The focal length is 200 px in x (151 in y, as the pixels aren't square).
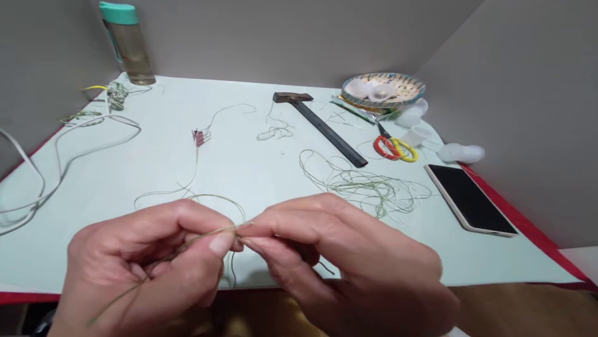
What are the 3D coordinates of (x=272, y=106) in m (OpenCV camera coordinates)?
(-0.067, -0.203, 0.492)

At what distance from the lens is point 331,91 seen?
0.630m

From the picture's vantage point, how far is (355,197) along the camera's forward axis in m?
0.351

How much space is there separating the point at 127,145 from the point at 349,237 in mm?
374

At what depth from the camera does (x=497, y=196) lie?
0.481 metres

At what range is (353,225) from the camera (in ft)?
0.310

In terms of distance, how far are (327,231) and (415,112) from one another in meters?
0.584

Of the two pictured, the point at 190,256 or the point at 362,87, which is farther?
the point at 362,87

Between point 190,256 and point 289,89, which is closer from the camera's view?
point 190,256

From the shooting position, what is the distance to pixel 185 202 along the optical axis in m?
0.087

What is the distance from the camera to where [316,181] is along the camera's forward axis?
13.67 inches

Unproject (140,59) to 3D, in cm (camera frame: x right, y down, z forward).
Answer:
(-35.3, -33.0, 37.9)

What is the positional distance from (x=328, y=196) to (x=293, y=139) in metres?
0.328

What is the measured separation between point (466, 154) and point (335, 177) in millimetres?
289

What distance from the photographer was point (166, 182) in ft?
0.839

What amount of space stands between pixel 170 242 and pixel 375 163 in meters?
0.404

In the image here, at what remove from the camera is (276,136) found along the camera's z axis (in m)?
0.407

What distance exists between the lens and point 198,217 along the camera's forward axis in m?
0.086

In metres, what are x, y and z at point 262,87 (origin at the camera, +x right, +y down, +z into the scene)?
(-0.104, -0.304, 0.556)
